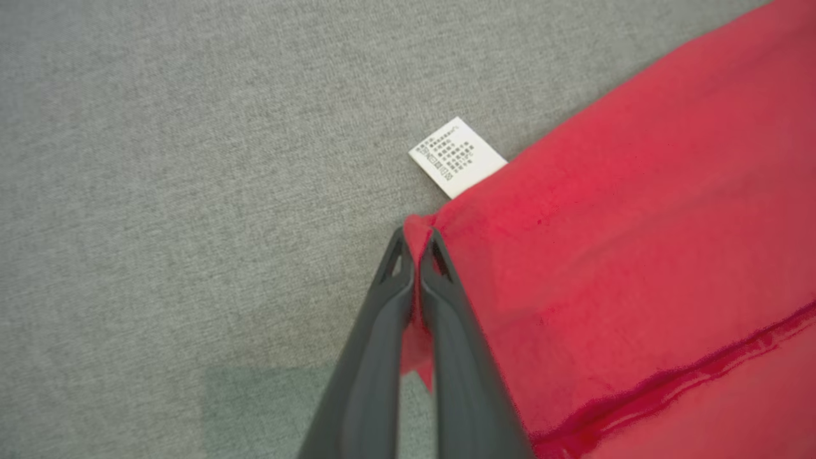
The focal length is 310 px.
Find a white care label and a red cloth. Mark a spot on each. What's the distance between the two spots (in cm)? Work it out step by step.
White care label: at (454, 157), depth ≈ 12.9 cm
Red cloth: at (630, 243), depth ≈ 13.3 cm
Offset in the image plane ≈ 8.5 cm
Depth offset = 13.3 - 12.9 = 0.4 cm
Total distance = √(offset in the image plane² + depth offset²) = √(8.5² + 0.4²) = 8.5 cm
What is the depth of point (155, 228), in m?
0.124
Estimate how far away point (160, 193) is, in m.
0.126
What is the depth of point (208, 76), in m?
0.132
